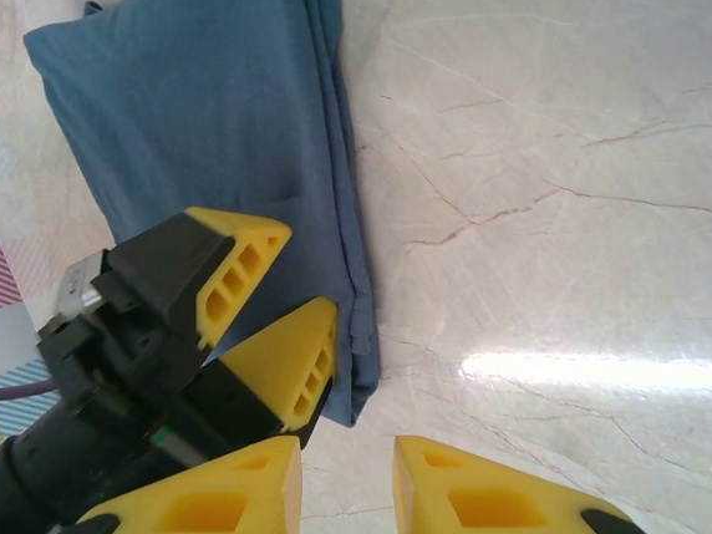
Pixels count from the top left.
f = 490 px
Input: Which of the folded t-shirt at 193,115 and the spot at pixel 325,186 is at the front, depth-wise?
Output: It looks like the spot at pixel 325,186 is nearer.
Input: For the spot at pixel 189,28 and the spot at pixel 320,492, whose distance to the camera is larger?
Output: The spot at pixel 320,492 is further away.
Input: Quick check: how far is the spot at pixel 320,492 from the folded t-shirt at 193,115?
Output: About 246 mm apart.
Input: For the spot at pixel 321,479 and the spot at pixel 563,37, which is farther from the camera?
Output: The spot at pixel 321,479 is the farther one.
Input: Compute the norm of the vector from the spot at pixel 321,479 to the spot at pixel 514,493.
Output: Around 272 mm.
Input: Between the spot at pixel 563,37 and the spot at pixel 189,28, what's the distance?
Output: It comes to 168 mm.
Input: How distant is the spot at pixel 683,502 from the spot at pixel 325,186?
Output: It's about 180 mm.
Input: Is the spot at pixel 683,502 or is the spot at pixel 514,493 the farther one from the camera?
Output: Probably the spot at pixel 683,502.
